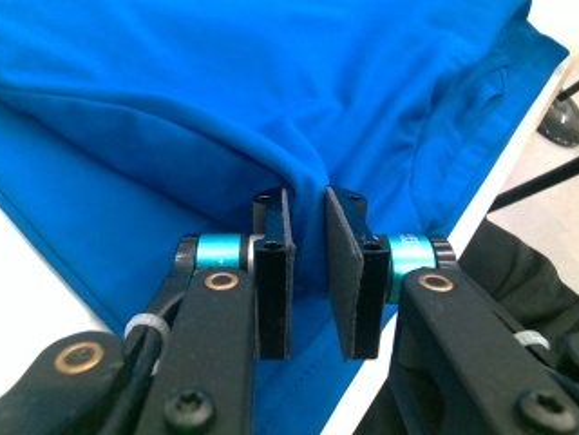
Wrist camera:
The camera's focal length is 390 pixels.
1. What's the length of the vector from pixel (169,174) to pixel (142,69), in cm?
~4.3 cm.
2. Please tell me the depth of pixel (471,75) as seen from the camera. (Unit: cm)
~21.9 cm.
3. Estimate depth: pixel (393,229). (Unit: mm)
~148 mm.
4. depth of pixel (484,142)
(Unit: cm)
~20.2 cm.
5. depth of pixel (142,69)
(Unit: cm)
~12.9 cm.
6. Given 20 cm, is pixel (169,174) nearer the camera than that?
Yep.
